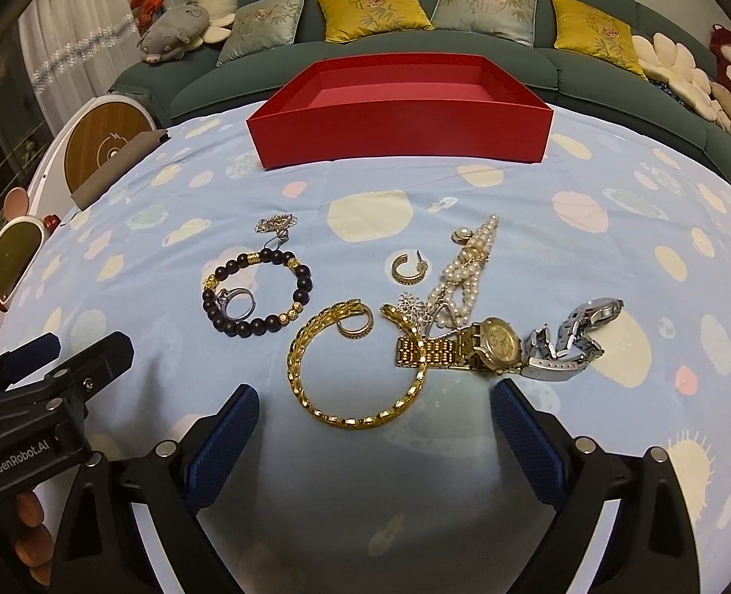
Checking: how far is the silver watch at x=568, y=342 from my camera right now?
Roughly 4.2 inches.

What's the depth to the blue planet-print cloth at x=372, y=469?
Roughly 3.9 inches.

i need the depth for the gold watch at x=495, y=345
Roughly 4.3 inches.

